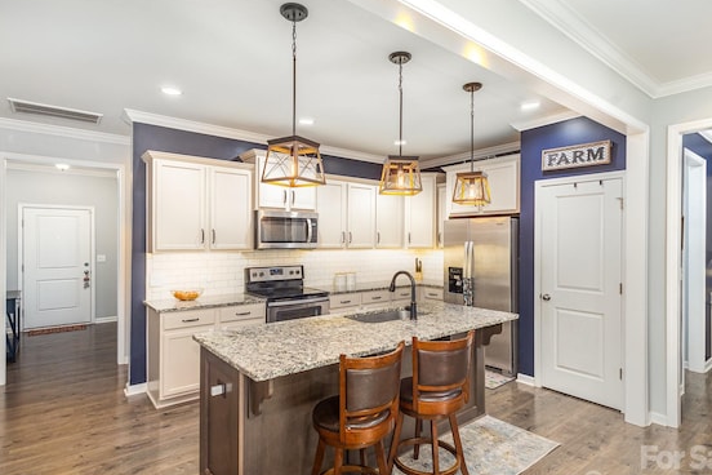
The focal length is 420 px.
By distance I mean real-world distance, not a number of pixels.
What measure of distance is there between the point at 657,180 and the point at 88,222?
8.25 meters

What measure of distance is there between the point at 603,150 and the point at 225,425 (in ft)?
12.3

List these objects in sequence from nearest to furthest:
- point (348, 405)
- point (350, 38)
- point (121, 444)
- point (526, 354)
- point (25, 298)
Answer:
point (348, 405) → point (350, 38) → point (121, 444) → point (526, 354) → point (25, 298)

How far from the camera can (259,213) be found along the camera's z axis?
14.9ft

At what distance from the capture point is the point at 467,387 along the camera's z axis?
2480 millimetres

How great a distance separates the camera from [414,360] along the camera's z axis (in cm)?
231

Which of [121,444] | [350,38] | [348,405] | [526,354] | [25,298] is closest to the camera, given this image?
[348,405]

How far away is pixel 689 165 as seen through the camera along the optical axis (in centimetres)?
448

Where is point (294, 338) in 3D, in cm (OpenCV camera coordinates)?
(-36, 59, 243)

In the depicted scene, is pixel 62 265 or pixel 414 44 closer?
pixel 414 44

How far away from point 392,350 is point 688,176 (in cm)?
431

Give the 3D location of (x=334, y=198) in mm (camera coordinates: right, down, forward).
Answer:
(-267, -494, 5304)

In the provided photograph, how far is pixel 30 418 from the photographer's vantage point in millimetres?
3530

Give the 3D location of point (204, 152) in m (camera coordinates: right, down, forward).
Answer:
(-1.63, -0.91, 4.54)

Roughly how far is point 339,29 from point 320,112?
1618mm

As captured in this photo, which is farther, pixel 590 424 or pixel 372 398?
pixel 590 424

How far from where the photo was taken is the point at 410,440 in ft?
8.80

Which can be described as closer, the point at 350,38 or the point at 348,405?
the point at 348,405

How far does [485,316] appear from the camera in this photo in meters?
3.08

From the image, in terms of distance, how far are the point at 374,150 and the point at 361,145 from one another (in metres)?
0.36

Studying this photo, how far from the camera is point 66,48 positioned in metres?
2.74

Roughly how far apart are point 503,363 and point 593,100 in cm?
300

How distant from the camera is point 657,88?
3329 millimetres
